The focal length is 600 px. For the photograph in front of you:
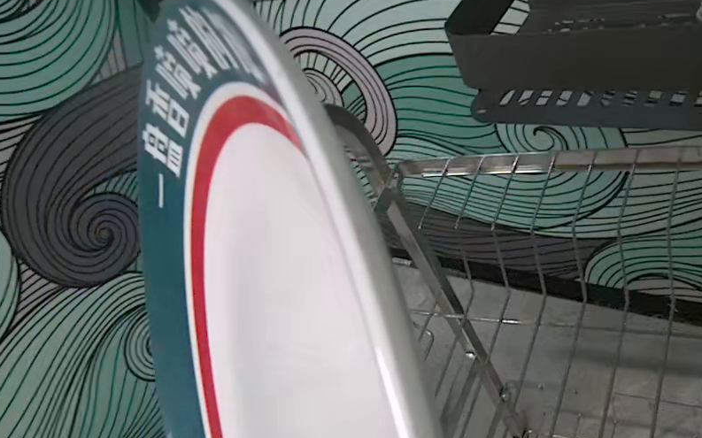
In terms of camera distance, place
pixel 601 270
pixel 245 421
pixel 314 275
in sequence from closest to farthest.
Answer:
1. pixel 314 275
2. pixel 245 421
3. pixel 601 270

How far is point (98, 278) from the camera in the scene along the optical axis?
2.529 ft

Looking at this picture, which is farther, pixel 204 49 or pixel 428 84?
pixel 428 84

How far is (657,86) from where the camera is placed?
0.971 feet

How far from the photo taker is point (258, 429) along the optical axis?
0.604 ft

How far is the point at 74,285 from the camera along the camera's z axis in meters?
0.754

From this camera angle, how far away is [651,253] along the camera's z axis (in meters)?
0.598

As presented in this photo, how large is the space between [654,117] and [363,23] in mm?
376

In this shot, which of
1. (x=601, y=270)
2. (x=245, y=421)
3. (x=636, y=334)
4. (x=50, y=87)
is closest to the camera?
(x=245, y=421)

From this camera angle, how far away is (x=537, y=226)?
679mm

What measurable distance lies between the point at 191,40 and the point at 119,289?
27.33 inches

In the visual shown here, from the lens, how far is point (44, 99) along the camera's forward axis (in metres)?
0.718

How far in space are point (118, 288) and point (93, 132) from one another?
17.6 centimetres

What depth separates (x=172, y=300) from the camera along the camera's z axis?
20.8 centimetres

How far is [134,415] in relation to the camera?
0.814 metres

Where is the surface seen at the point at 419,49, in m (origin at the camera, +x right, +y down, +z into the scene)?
(0.074, -0.156, 0.609)

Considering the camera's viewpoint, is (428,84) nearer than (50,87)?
Yes

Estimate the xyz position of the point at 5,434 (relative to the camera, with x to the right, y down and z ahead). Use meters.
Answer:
(-0.366, 0.224, 0.716)

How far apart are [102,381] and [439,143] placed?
1.617ft

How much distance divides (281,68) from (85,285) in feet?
2.402

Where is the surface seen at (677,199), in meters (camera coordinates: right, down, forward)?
(0.319, -0.018, 0.537)

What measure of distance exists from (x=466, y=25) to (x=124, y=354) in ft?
1.998

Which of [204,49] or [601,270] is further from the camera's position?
[601,270]
